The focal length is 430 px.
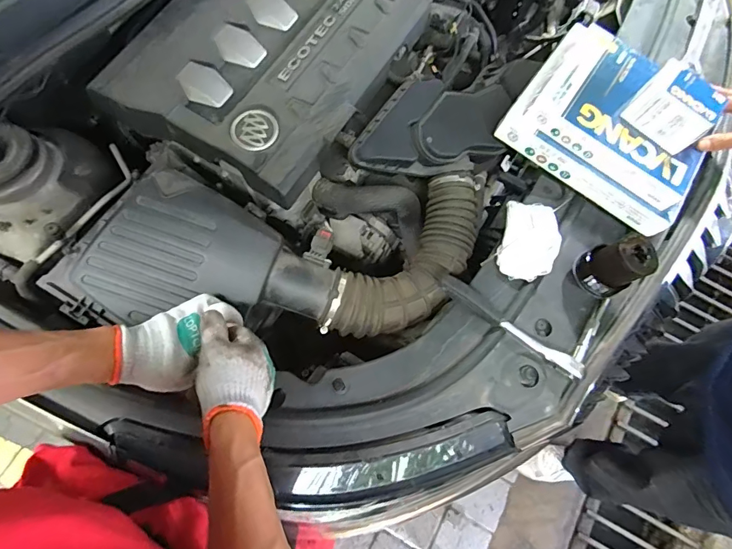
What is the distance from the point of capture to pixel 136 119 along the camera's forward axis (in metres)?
0.668

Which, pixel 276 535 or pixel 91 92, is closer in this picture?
pixel 276 535

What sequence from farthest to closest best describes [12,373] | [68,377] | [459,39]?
[459,39], [68,377], [12,373]

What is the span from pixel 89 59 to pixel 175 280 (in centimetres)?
42.7

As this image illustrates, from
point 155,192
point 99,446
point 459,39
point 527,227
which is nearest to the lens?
point 99,446

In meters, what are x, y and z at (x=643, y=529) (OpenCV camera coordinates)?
(0.869, 0.797, 1.344)

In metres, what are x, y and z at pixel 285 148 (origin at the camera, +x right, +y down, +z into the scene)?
(-0.125, -0.195, 0.664)

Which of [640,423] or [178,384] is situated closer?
[178,384]

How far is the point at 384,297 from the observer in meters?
0.644

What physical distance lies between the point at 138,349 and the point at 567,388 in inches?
22.80

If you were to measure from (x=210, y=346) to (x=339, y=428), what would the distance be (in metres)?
0.208

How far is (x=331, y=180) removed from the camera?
29.69 inches

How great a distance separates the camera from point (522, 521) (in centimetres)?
126.5

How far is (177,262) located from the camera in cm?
59.9

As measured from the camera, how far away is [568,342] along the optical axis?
2.110 feet

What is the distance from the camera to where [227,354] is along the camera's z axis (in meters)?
0.448

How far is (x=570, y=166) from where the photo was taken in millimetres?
648

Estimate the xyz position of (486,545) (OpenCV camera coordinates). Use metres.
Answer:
(0.349, 0.787, 1.247)

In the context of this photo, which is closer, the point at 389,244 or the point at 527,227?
the point at 527,227

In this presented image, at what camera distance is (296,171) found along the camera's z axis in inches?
26.10

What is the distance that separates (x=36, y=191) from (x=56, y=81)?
19.6 centimetres

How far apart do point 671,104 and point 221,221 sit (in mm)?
624

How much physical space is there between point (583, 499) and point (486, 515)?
0.299 meters
